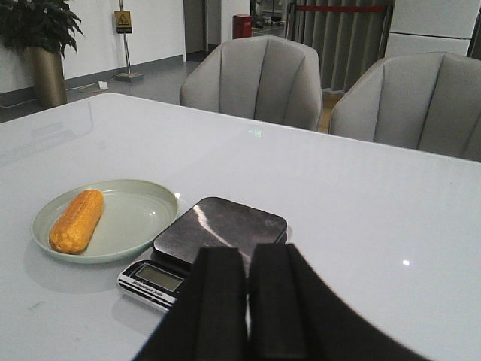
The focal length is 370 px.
Prompt: I want a half-size crop that excludes the corn. Which half do I discard, right or left?
Response: left

Prompt: After turning this image 90 degrees to the right, is the corn in the top or bottom half?
Response: top

